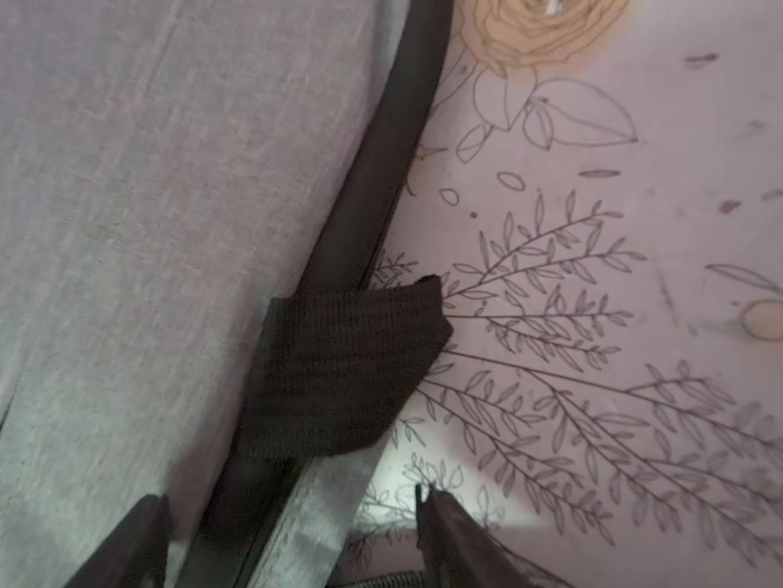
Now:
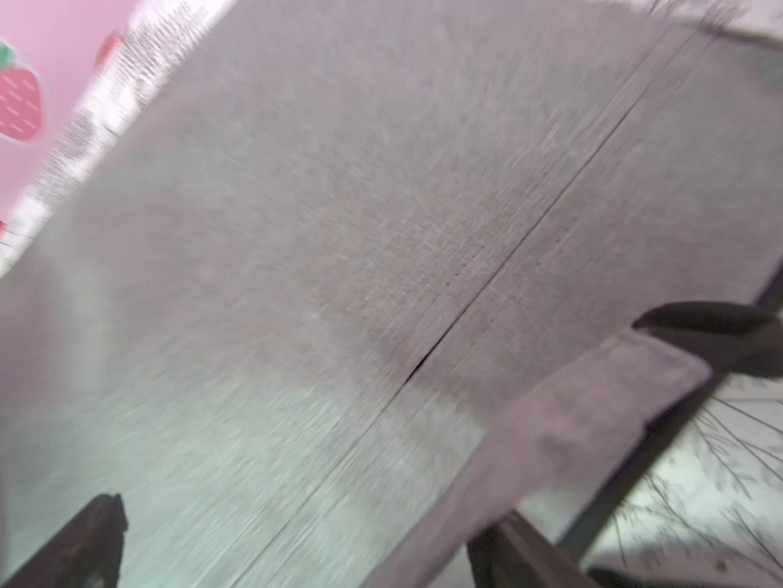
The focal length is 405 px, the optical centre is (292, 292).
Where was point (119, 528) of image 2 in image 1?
on the gripper
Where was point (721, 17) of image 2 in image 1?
out of view
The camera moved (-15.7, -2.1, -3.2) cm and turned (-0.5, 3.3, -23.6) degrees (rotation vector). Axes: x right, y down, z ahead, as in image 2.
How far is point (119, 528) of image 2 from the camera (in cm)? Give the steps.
Same point in image 1: it moves with the camera, so can't triangulate
Depth ≈ 9.5 cm
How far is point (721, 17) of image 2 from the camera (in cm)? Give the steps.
Same point in image 1: out of view, so can't triangulate
Depth ≈ 18.2 cm
